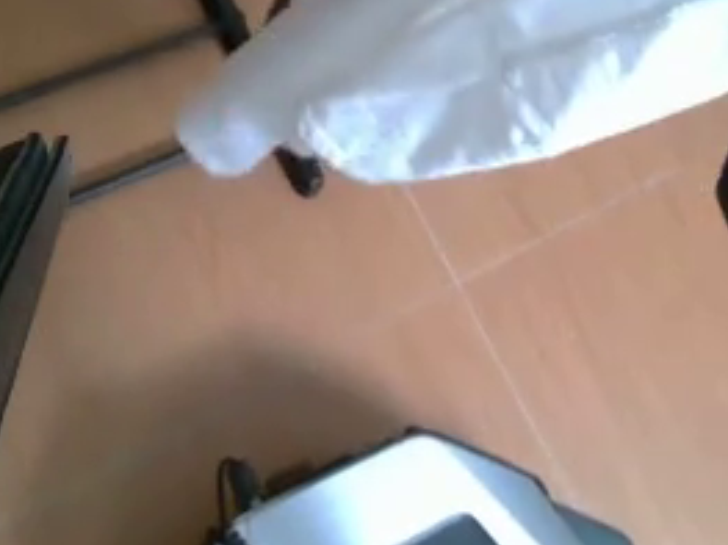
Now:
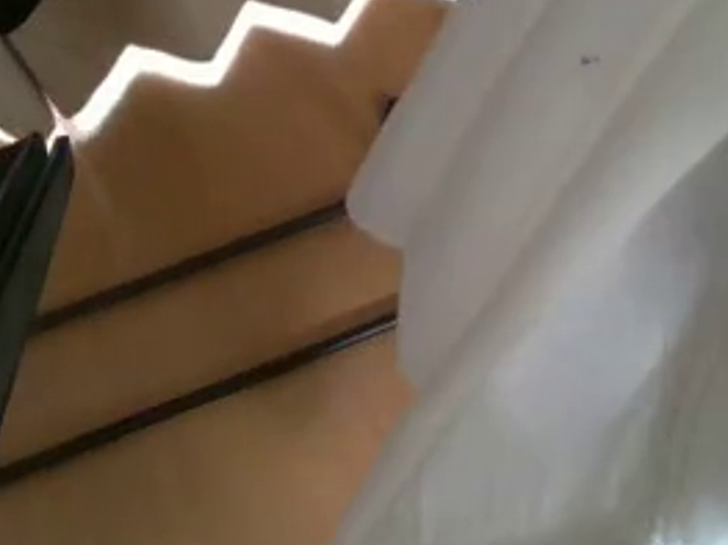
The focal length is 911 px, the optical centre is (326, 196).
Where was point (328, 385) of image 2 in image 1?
[147, 208]
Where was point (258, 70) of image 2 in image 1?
out of view
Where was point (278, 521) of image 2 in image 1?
[109, 325]
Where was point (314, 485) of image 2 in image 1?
[140, 293]
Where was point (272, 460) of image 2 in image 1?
[101, 274]
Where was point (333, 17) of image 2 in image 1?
out of view
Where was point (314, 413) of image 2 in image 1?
[136, 232]
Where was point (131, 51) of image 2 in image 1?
out of view
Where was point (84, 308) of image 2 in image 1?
out of view
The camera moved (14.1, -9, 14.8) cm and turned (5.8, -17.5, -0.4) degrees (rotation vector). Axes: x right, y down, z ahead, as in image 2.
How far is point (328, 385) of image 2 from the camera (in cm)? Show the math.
Same point in image 1: (147, 208)
Lens distortion: small
Without the rotation = (147, 208) rotated by (-5.8, 17.5, 0.4) degrees = (428, 300)
Parallax in x = 428 - 328 = 100 px
Pixels from centre = 428 - 326 = 102 px
Depth = (focal length × move right - pixels from centre × move ahead) / parallax = (911 × 14.1 - 102 × 14.8) / 100 = (12845.1 - 1509.6) / 100 = 11335.5 / 100 = 113.4 cm
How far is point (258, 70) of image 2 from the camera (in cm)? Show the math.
Same point in image 1: out of view, so can't triangulate
Estimated depth ≈ 131.6 cm
